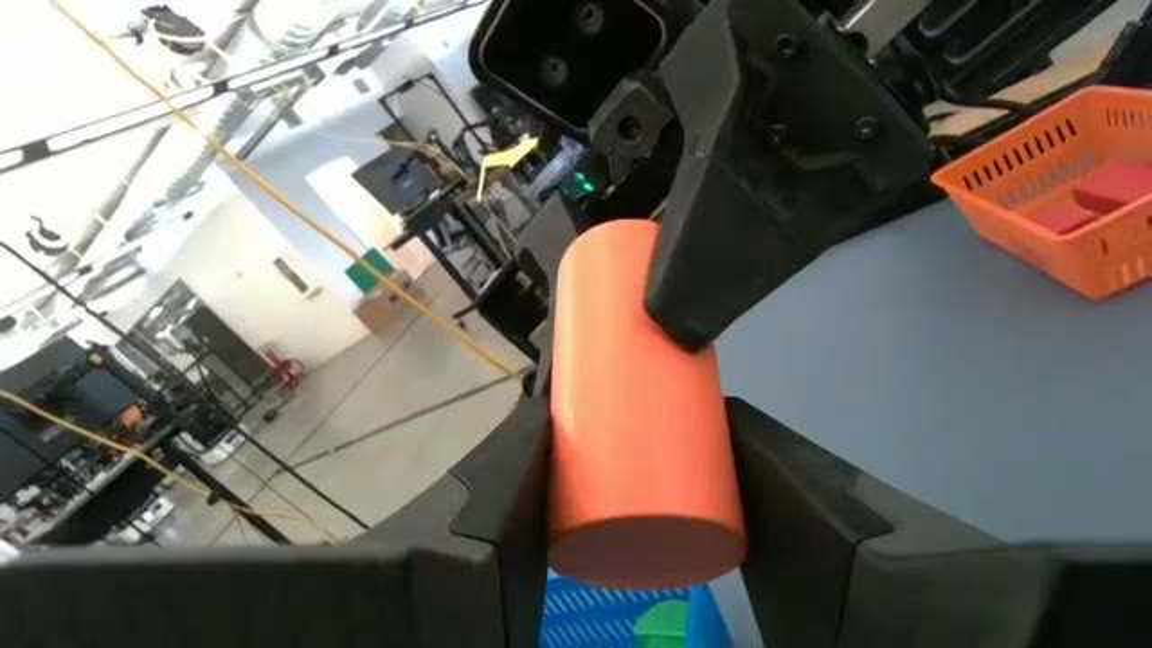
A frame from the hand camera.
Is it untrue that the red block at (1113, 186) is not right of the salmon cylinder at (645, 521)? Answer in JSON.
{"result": "yes"}
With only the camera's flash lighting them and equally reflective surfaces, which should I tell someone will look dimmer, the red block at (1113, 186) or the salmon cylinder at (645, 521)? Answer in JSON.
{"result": "the red block"}
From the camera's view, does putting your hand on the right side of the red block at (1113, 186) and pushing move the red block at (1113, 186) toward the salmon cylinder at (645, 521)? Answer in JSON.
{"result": "yes"}
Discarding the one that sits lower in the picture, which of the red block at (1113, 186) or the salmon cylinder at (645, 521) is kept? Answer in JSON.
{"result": "the red block"}
